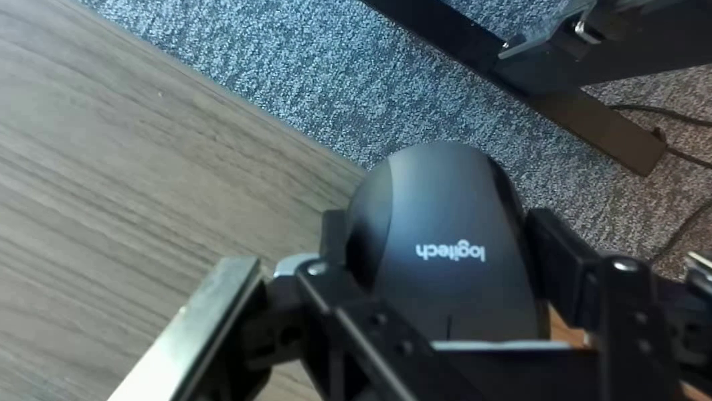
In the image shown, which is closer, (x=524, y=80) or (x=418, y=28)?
(x=524, y=80)

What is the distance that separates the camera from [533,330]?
155mm

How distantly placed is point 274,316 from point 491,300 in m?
0.072

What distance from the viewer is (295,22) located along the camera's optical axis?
898 mm

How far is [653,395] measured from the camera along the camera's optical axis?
0.241ft

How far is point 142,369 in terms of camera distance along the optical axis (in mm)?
89

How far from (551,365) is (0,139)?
0.221 meters

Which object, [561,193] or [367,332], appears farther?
[561,193]

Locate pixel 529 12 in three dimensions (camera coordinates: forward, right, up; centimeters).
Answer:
(88.9, 31.7, 34.4)

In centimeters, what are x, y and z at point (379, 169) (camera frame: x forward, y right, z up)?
(17.6, 0.8, 1.1)

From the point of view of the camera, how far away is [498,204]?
162 millimetres

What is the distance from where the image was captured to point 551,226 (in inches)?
5.81

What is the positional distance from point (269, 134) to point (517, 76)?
0.681 metres

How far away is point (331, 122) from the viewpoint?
3.037 ft

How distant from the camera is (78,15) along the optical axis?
0.647 feet

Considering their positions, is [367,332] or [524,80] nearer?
[367,332]

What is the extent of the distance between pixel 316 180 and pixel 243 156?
32 millimetres

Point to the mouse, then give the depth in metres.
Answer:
[446,213], 0.159 metres
